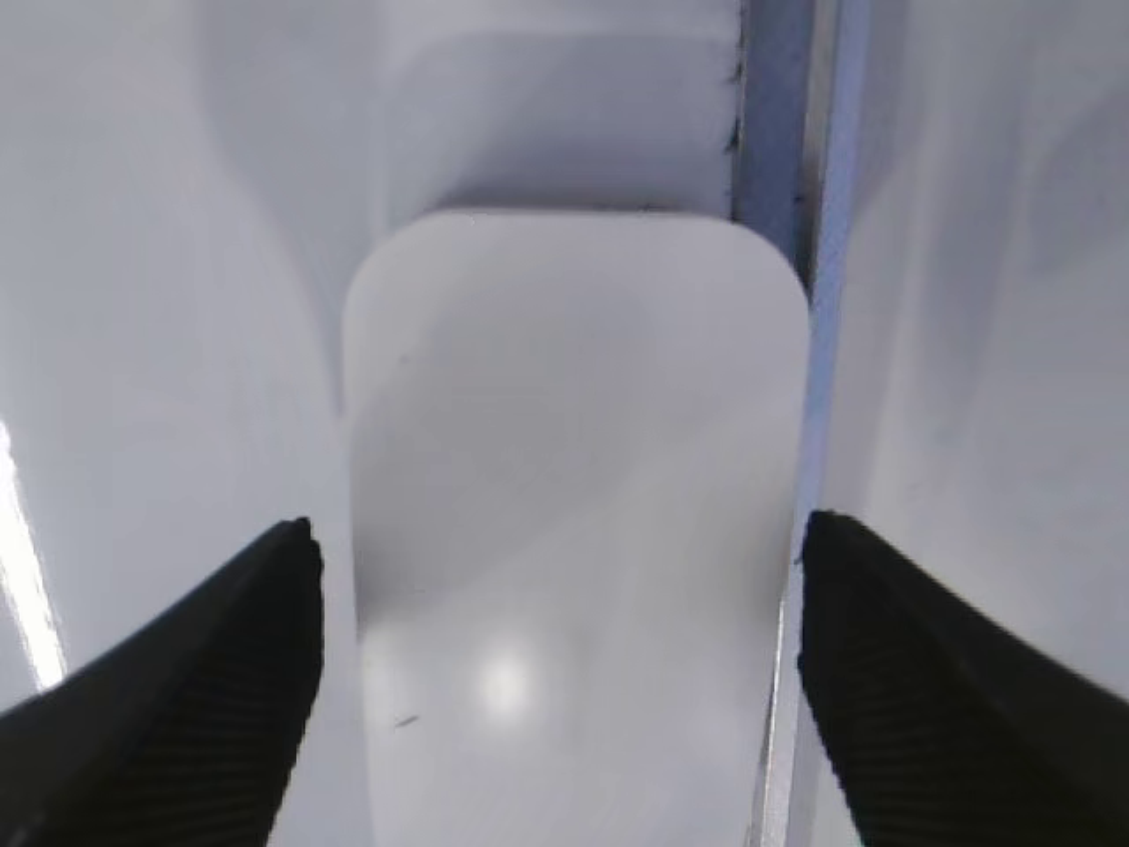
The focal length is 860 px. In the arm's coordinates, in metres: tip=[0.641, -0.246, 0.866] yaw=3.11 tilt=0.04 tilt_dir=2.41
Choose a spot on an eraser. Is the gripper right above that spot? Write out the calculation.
Eraser: at (574, 479)
Spot straight below the gripper: (560, 572)
Gap right in the image: about 0.002 m
Gap up in the image: about 0.015 m
Image right, in the arm's axes = (cos(yaw), sin(yaw)) = (cos(3.11), sin(3.11)) = (-1.000, 0.032)
Image up, in the arm's axes = (-sin(yaw), cos(yaw)) = (-0.032, -1.000)
Move = gap right * image right + gap up * image up = 0.002 * (-1.000, 0.032) + 0.015 * (-0.032, -1.000) = (-0.002, -0.015) m
Target = tip + move = (0.641, -0.246) + (-0.002, -0.015) = (0.639, -0.261) m
Length of the move = sqrt((-0.002)^2 + (-0.015)^2) = 0.015 m
Lined up (within 0.02 m)? 0.015 < 0.02, so yes
